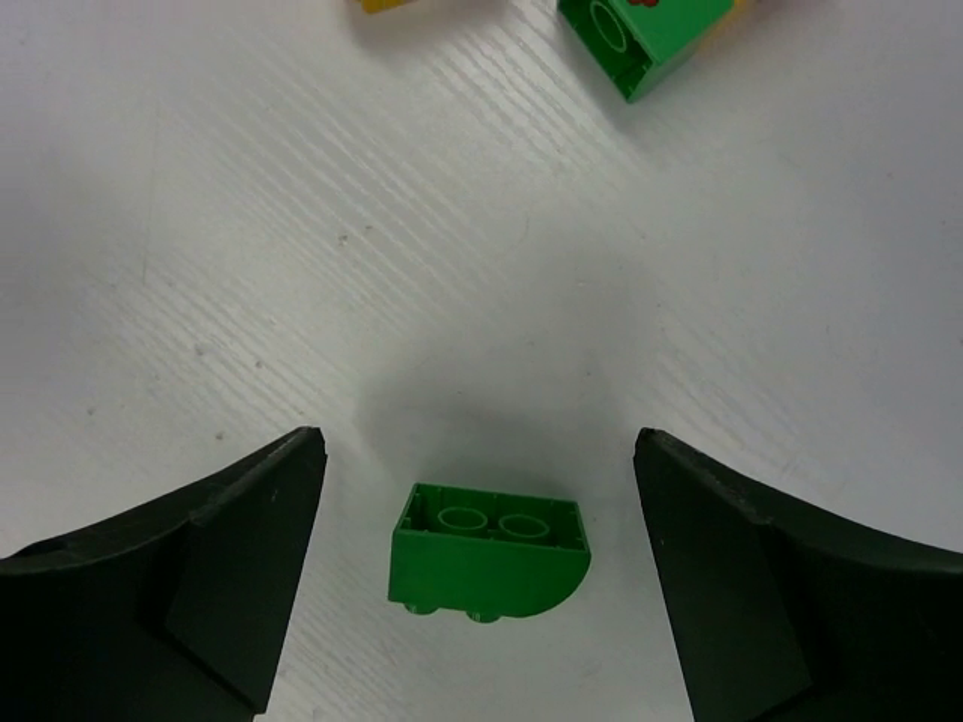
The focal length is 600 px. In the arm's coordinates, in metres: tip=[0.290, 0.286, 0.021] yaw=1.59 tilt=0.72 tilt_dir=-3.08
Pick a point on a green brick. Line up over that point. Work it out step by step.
Green brick: pixel (637, 38)
Going straight down, the gripper lands at: (479, 424)
Offset right in the picture ≈ 0.035 m
Offset up in the picture ≈ 0.089 m
Picture right, in the arm's axes = (cos(yaw), sin(yaw)) = (cos(1.59), sin(1.59)) = (-0.019, 1.000)
Picture up, in the arm's axes = (-sin(yaw), cos(yaw)) = (-1.000, -0.019)
Move = offset right · picture right + offset up · picture up = 0.035 · (-0.019, 1.000) + 0.089 · (-1.000, -0.019) = (-0.090, 0.033) m
Target = tip + move = (0.290, 0.286) + (-0.090, 0.033) = (0.200, 0.319) m
Length of the move = √((-0.090)² + 0.033²) = 0.096 m
Lined up before moving (within 0.02 m)? 0.096 ≥ 0.02, so no
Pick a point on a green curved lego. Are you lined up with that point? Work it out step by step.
Green curved lego: pixel (486, 555)
Going straight down, the gripper lands at: (479, 424)
Offset right in the picture ≈ 0.004 m
Offset up in the picture ≈ -0.024 m
Picture right, in the arm's axes = (cos(yaw), sin(yaw)) = (cos(1.59), sin(1.59)) = (-0.019, 1.000)
Picture up, in the arm's axes = (-sin(yaw), cos(yaw)) = (-1.000, -0.019)
Move = offset right · picture right + offset up · picture up = 0.004 · (-0.019, 1.000) + (-0.024) · (-1.000, -0.019) = (0.024, 0.004) m
Target = tip + move = (0.290, 0.286) + (0.024, 0.004) = (0.314, 0.290) m
Length of the move = √(0.024² + 0.004²) = 0.024 m
Lined up (within 0.02 m)? 0.024 ≥ 0.02, so no
